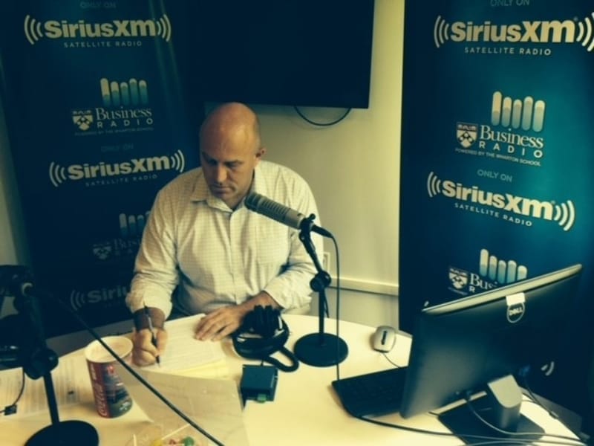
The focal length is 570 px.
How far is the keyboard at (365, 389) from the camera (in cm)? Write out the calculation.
Edge pixels: (332, 386), (407, 370)
True size parallel to the image plane ≈ 18.7 cm
Size in the image = √((407 − 332)² + (386 − 370)²) = 77 px
Distance from the camera = focal length × true size ÷ size in the image = 570 × 18.7 ÷ 77 = 138.4 cm
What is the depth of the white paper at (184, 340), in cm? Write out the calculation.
Edge pixels: (159, 357), (225, 356)
True size parallel to the image plane ≈ 17.7 cm
Size in the image = √((225 − 159)² + (357 − 356)²) = 66 px
Distance from the camera = focal length × true size ÷ size in the image = 570 × 17.7 ÷ 66 = 152.9 cm
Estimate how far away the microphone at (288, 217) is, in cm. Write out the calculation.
Edge pixels: (244, 202), (332, 235)
True size parallel to the image plane ≈ 24.9 cm
Size in the image = √((332 − 244)² + (235 − 202)²) = 94 px
Distance from the camera = focal length × true size ÷ size in the image = 570 × 24.9 ÷ 94 = 151.0 cm
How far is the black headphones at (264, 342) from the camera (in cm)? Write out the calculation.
Edge pixels: (230, 337), (289, 337)
True size parallel to the image plane ≈ 16.5 cm
Size in the image = 289 − 230 = 59 px
Distance from the camera = focal length × true size ÷ size in the image = 570 × 16.5 ÷ 59 = 159.4 cm
